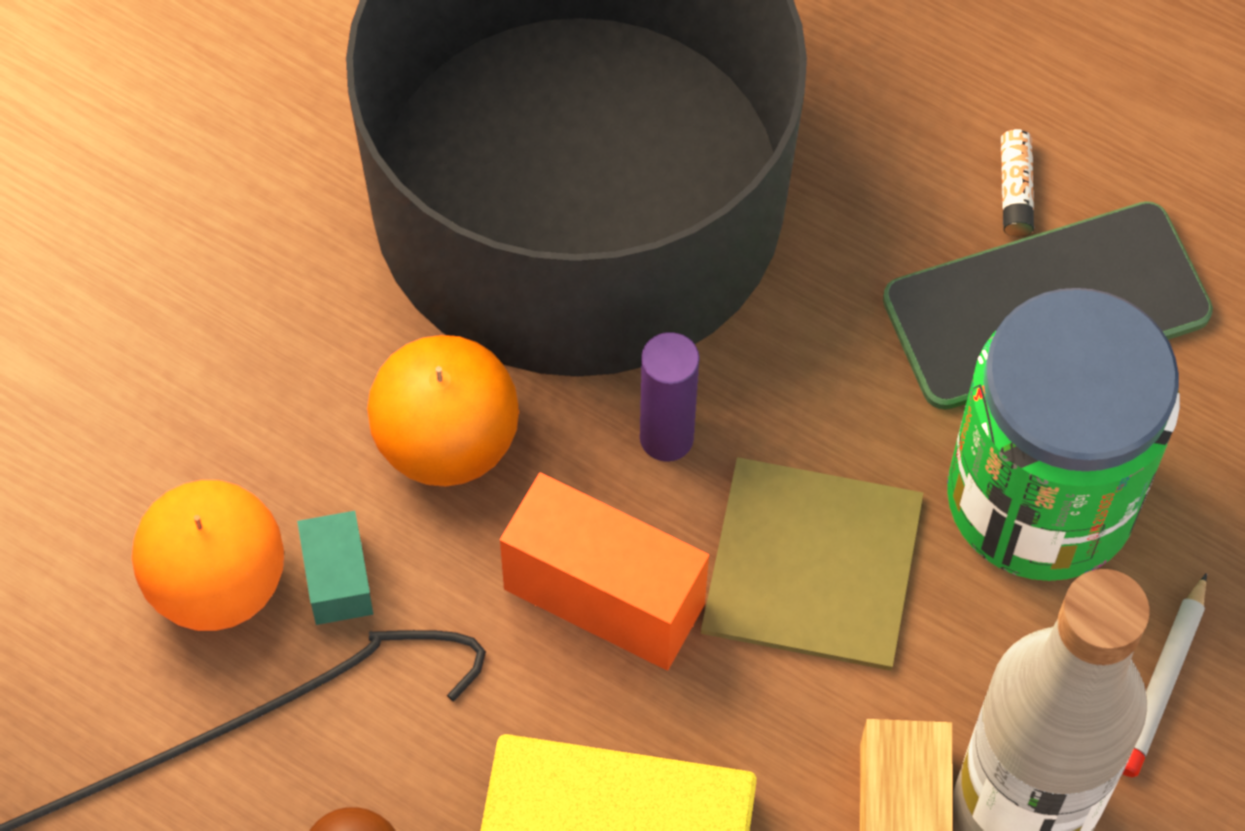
please estimate depth for the phone at pixel (1008,274)
Around 1.34 m.
Camera-to-block at pixel (335,567) range?
Around 1.26 m.
What distance is the spot at pixel (993,721) from the camera at?
Around 1.11 m.
How far is it from the phone at pixel (1008,274) over to the block at pixel (335,567)?
Around 0.34 m.
Which is the more faraway one, the spot at pixel (853,86) or the spot at pixel (1141,371)?
The spot at pixel (853,86).
